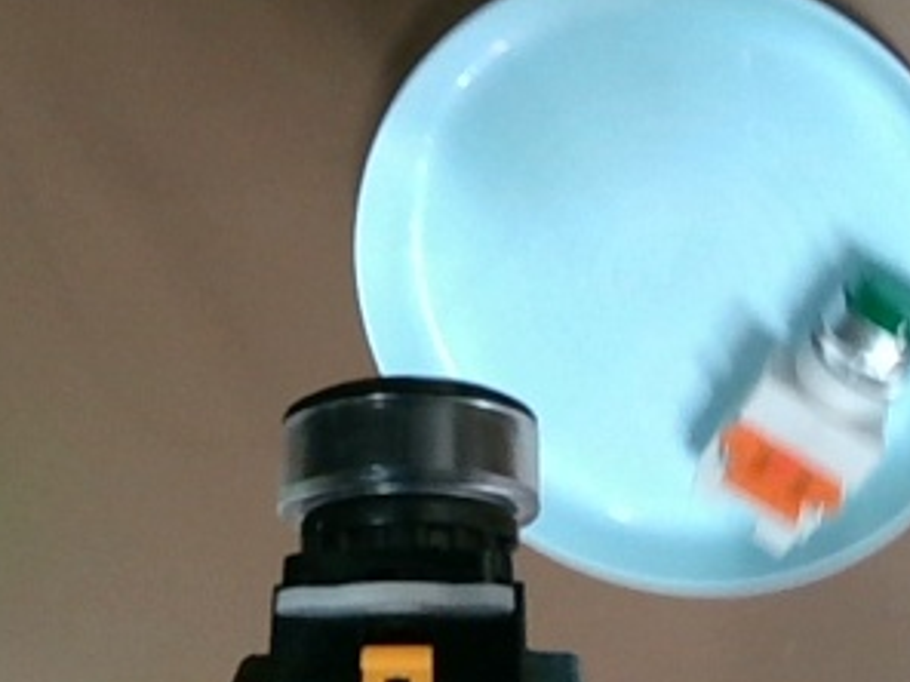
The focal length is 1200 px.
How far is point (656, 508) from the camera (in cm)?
36.6
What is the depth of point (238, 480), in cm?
43.3
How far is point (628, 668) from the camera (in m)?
0.40
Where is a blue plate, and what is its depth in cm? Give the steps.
Pixel: (631, 170)
Opposite edges: (470, 15), (906, 525)
Size in pixels = sqrt((906 - 470)^2 + (525 - 15)^2) = 671 px
Actual size ≈ 18.3 cm
Distance from the camera = focal length * actual size / size in pixels = 1200 * 18.3 / 671 = 32.7 cm
